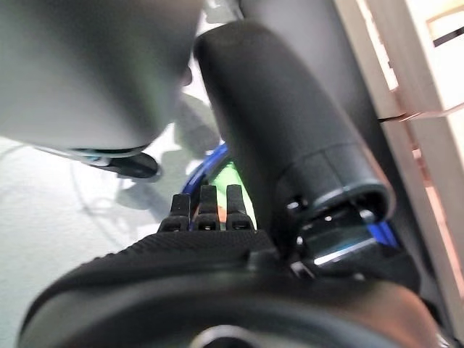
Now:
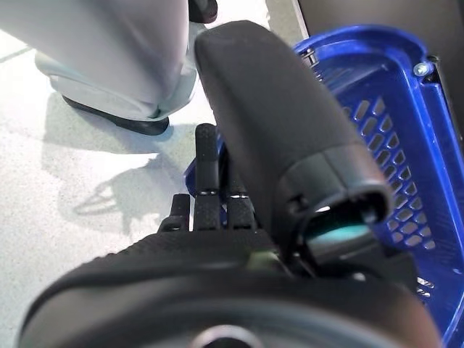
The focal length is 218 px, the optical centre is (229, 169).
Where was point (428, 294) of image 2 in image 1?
hidden
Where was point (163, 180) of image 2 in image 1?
[155, 215]
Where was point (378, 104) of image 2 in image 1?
hidden
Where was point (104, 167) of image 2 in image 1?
[106, 209]
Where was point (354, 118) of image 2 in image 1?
hidden
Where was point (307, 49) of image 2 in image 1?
hidden
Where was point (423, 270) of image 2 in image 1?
hidden
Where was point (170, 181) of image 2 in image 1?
[161, 215]
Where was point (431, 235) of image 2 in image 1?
hidden
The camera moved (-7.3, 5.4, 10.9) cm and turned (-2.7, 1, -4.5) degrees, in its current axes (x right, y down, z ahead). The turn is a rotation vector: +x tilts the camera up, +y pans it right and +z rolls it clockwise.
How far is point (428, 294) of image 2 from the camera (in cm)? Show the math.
In image 1: hidden, so can't triangulate
Estimated depth ≈ 34.5 cm
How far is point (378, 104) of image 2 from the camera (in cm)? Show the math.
In image 1: hidden, so can't triangulate
Estimated depth ≈ 30.0 cm
